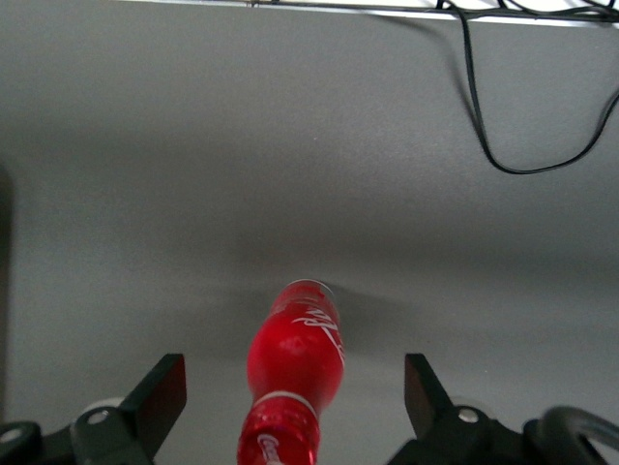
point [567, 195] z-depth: 29.7 centimetres.
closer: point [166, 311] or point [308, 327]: Point [308, 327].
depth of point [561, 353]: 30.4 centimetres.
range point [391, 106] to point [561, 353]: 24.6 centimetres.
